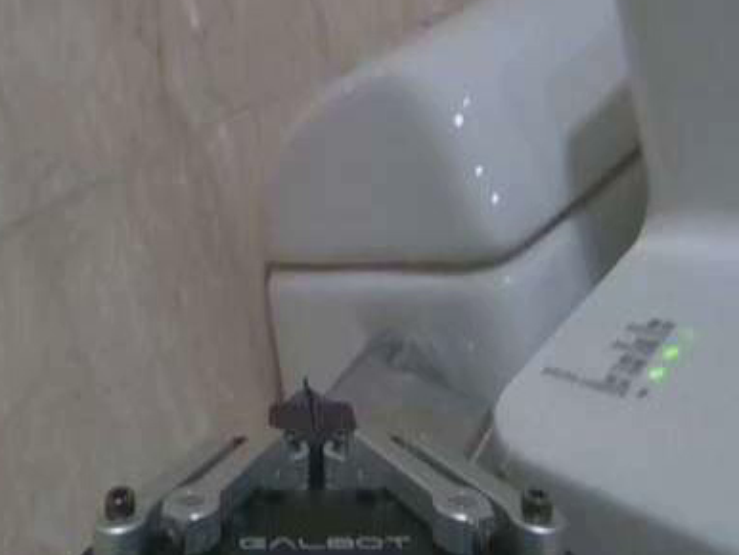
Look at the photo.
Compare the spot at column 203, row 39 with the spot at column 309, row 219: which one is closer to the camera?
The spot at column 309, row 219.

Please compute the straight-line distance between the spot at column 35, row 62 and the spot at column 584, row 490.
11.8 inches.

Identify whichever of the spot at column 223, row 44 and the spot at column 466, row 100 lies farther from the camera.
The spot at column 223, row 44.

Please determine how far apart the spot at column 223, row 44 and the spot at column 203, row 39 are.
0.5 inches.

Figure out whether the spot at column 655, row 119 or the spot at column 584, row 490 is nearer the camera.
The spot at column 584, row 490.

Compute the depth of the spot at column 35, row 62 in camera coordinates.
12.0 inches.

